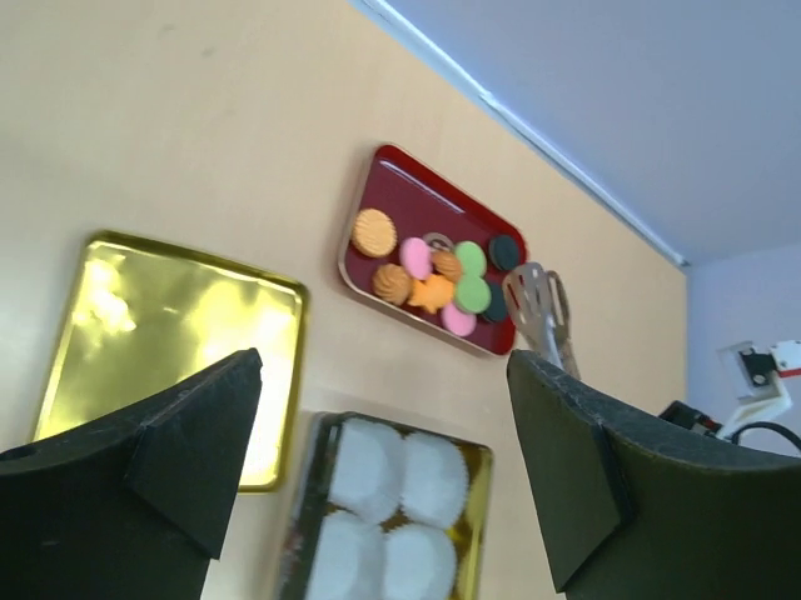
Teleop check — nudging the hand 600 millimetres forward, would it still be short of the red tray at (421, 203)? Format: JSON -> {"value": false}
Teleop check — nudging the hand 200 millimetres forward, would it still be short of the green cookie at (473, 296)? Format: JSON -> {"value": true}
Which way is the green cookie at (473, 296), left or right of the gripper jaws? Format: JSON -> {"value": "right"}
